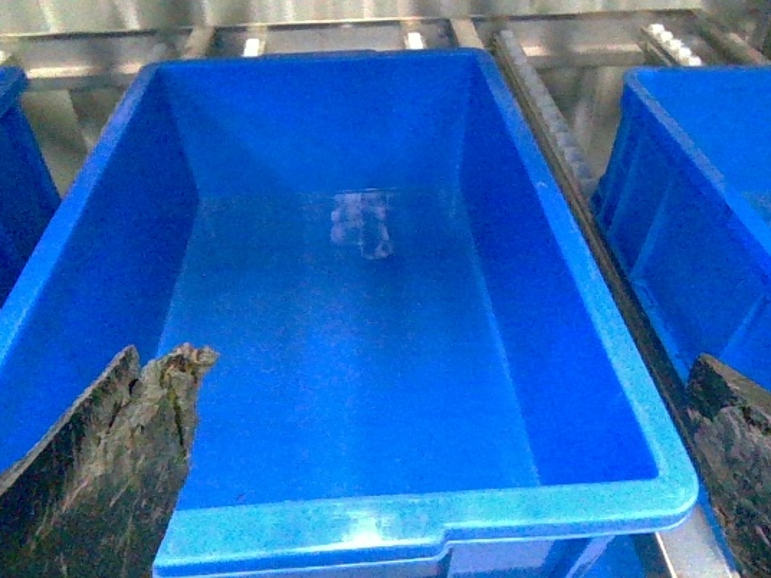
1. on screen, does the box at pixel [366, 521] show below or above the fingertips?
Below
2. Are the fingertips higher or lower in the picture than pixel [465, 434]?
Higher
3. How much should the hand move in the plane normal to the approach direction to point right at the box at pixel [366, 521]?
Left 0.8in / down 5.8in
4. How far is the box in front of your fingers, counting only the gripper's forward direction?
2.7in
